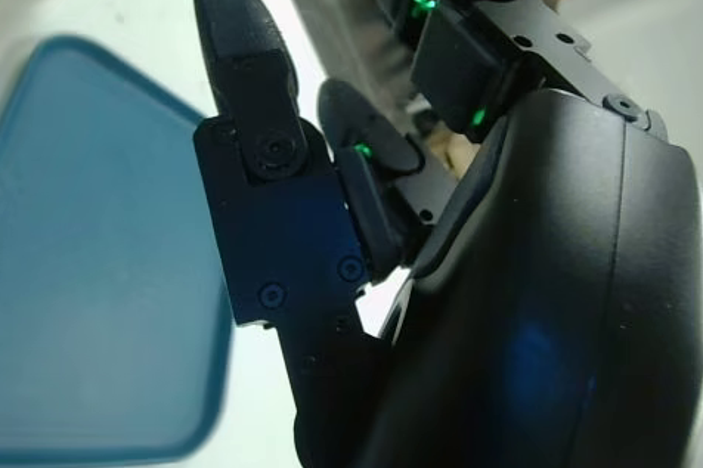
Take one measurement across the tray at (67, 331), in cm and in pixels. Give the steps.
Real size ≈ 24.0 cm
Edge pixels: (83, 39), (83, 467)
Size in the image = 467 - 39 = 428 px
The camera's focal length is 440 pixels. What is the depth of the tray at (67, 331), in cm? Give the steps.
Distance from the camera = focal length * real size / size in the image = 440 * 24.0 / 428 = 24.7 cm
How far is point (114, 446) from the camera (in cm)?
23.1
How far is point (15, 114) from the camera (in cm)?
22.9
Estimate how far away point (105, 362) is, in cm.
23.8
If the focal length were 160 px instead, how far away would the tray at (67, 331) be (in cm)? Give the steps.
Distance from the camera = focal length * real size / size in the image = 160 * 24.0 / 428 = 9.0 cm
